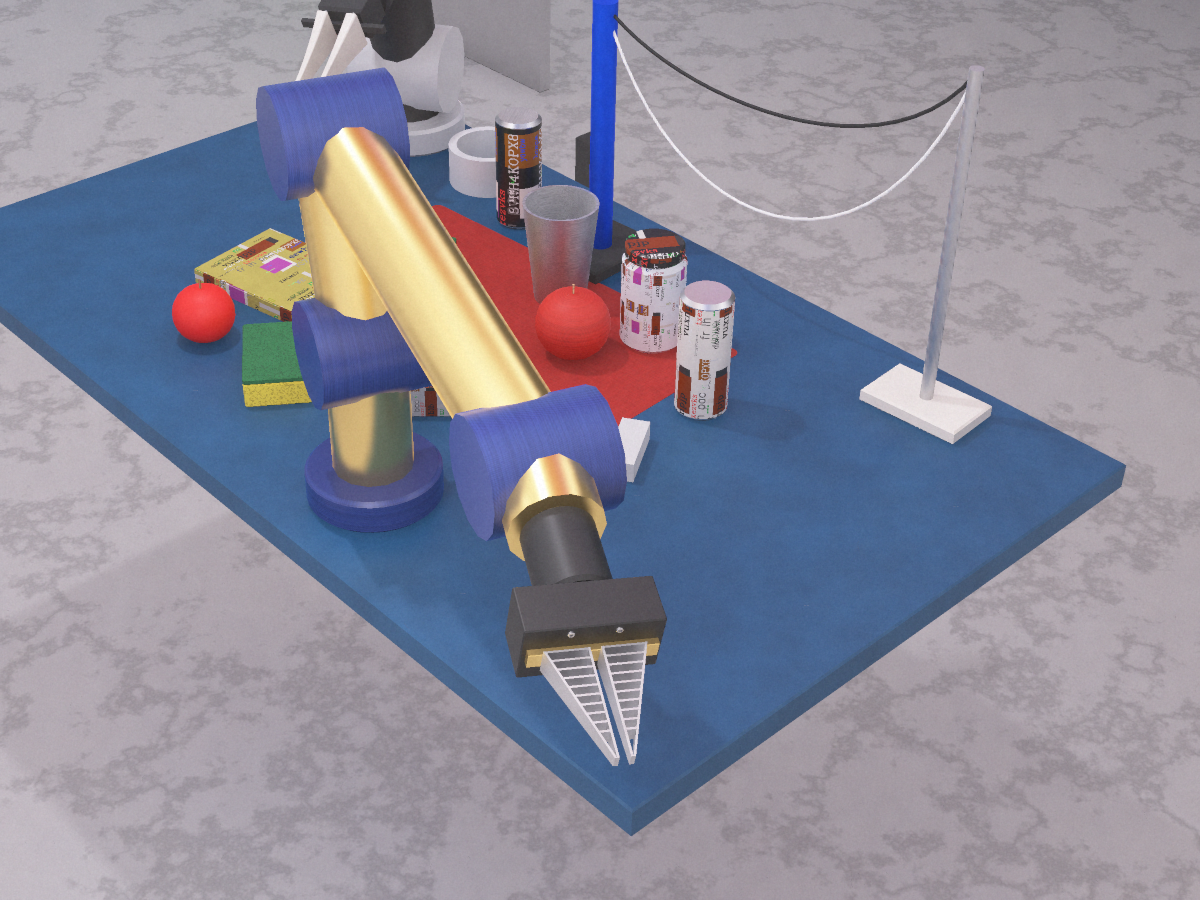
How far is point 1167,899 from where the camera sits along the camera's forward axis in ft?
7.161

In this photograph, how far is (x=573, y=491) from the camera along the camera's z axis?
4.097 ft

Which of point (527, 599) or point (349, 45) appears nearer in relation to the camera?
point (527, 599)

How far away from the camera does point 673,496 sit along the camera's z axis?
1642 millimetres

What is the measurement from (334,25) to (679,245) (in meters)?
0.483

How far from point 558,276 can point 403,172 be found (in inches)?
18.41

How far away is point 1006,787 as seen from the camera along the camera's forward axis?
2330 millimetres

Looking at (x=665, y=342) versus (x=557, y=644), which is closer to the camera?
(x=557, y=644)

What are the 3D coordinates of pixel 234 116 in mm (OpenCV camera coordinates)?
(-817, -746, 3935)

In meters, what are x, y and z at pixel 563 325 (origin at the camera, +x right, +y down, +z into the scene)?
(-0.037, -0.126, 1.780)

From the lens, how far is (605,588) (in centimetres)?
120.2

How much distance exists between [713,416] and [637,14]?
292.7 centimetres

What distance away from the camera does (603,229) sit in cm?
197.2

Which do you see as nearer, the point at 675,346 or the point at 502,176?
the point at 675,346

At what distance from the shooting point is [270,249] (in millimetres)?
1967

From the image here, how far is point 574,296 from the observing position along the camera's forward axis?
179.1 cm

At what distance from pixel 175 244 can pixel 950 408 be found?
0.894 metres
